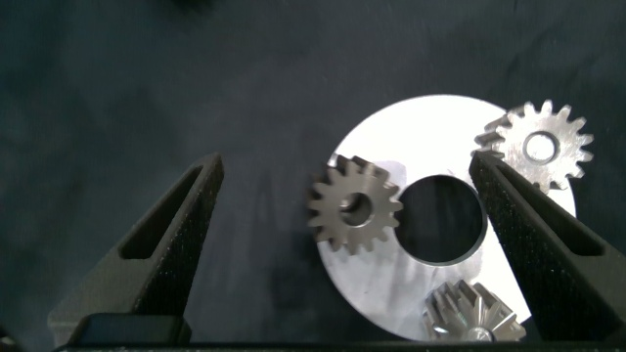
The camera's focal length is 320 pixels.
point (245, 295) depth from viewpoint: 0.203 m.
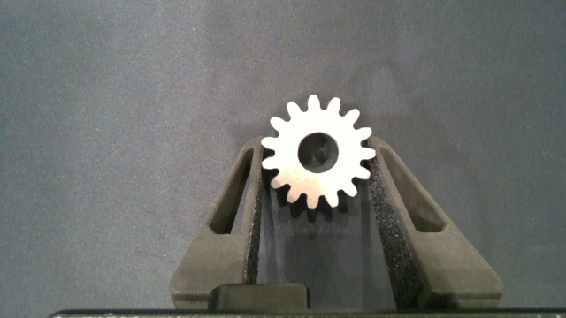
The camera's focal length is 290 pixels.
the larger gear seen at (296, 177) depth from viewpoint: 0.107 m.
